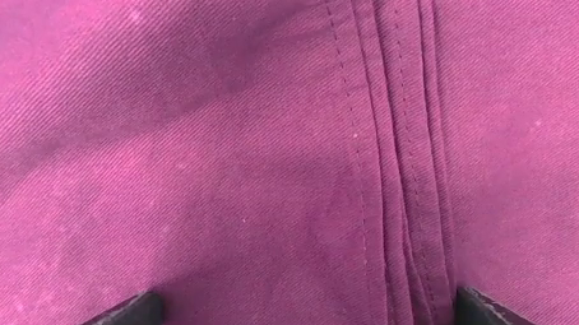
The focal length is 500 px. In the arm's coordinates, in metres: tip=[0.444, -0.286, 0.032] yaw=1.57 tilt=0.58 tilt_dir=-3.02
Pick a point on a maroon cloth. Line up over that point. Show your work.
Maroon cloth: pixel (310, 119)
Spot straight below the gripper: (307, 295)
Gap right in the image ≈ 0.002 m
Gap up in the image ≈ 0.052 m
Image right, in the arm's axes = (cos(yaw), sin(yaw)) = (cos(1.57), sin(1.57)) = (0.001, 1.000)
Image up, in the arm's axes = (-sin(yaw), cos(yaw)) = (-1.000, 0.001)
Move = gap right × image right + gap up × image up = 0.002 × (0.001, 1.000) + 0.052 × (-1.000, 0.001) = (-0.052, 0.002) m
Target = tip + move = (0.444, -0.286) + (-0.052, 0.002) = (0.392, -0.284) m
Length of the move = √((-0.052)² + 0.002²) = 0.052 m
Lined up before the move (within 0.02 m)? 0.052 ≥ 0.02, so no
